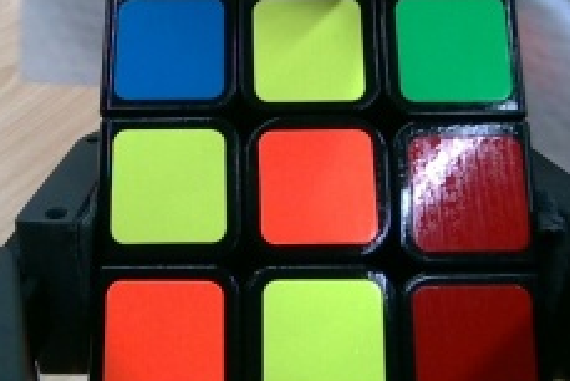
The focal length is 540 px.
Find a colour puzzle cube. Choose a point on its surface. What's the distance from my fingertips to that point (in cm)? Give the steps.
Where the fingertips would meet: pixel (287, 185), depth ≈ 11.2 cm
Colour puzzle cube: pixel (314, 265), depth ≈ 7.5 cm
Ahead = object depth − fingertip depth = 7.5 − 11.2 = -3.7 cm
Right of the fingertips ≈ 0.0 cm
Down from the fingertips ≈ 0.9 cm
Distance = √(ahead² + right² + down²) = √((-3.7)² + 0.0² + 0.9²) = 3.8 cm
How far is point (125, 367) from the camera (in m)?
0.074
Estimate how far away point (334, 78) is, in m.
0.079
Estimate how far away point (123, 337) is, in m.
0.074
